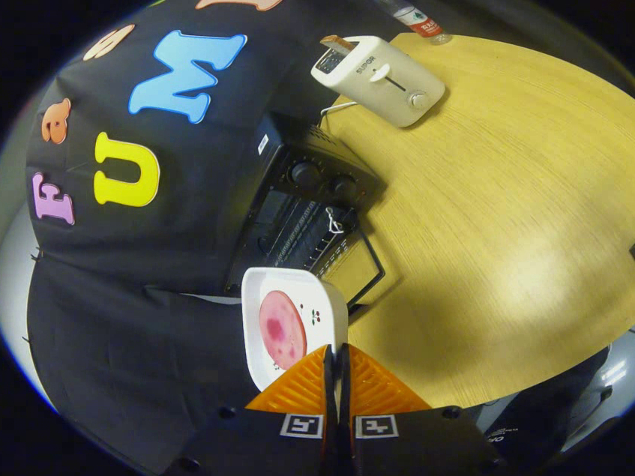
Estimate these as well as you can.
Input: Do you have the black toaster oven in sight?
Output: Yes.
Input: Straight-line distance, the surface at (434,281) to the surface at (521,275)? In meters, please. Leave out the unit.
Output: 0.115
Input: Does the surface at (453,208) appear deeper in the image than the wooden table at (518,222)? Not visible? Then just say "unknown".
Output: Yes.
